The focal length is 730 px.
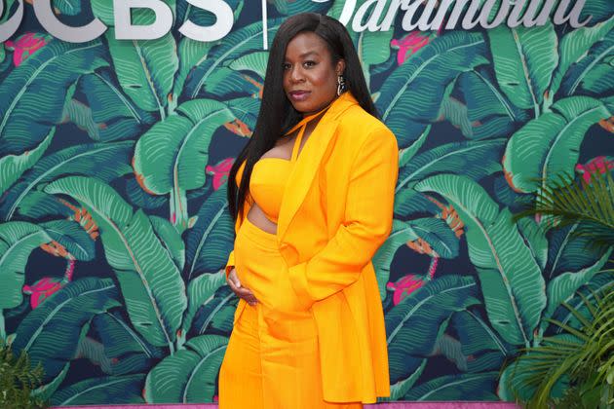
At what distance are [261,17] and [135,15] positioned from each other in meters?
0.59

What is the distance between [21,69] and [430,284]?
2214 millimetres

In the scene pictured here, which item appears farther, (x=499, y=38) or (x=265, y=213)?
(x=499, y=38)

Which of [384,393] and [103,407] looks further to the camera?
[103,407]

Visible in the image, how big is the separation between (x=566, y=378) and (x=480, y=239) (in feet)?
2.70

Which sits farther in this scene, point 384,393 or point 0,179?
point 0,179

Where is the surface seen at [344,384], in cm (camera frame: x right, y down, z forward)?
(9, 44, 178)

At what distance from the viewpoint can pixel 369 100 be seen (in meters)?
1.91

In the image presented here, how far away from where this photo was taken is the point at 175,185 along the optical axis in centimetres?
354

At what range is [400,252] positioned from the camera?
3.60m

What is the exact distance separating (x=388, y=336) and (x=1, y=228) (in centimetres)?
197

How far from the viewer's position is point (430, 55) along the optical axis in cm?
347

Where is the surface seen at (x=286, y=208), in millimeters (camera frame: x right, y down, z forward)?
(-51, 11, 1772)

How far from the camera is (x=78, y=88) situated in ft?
11.4

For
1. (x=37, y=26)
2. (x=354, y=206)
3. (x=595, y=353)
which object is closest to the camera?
(x=354, y=206)

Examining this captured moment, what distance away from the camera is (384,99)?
3.51 meters

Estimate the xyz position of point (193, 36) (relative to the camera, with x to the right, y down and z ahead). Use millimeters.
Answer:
(-531, -787, 3436)

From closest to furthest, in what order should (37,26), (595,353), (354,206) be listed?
(354,206)
(595,353)
(37,26)

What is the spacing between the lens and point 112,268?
11.8 ft

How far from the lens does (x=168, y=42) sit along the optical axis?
3.46 metres

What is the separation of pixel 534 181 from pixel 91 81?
218 centimetres

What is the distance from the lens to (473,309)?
3.65 metres

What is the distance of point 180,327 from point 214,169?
81 cm
